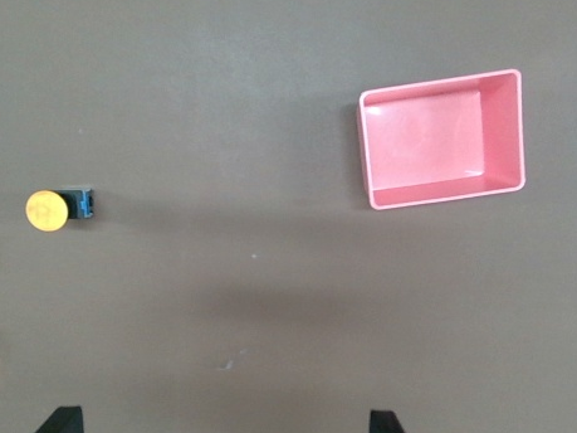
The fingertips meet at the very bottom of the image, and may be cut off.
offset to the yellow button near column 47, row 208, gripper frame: Left: 191 mm / up: 60 mm / forward: 305 mm.
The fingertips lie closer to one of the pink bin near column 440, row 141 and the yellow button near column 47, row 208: the yellow button.
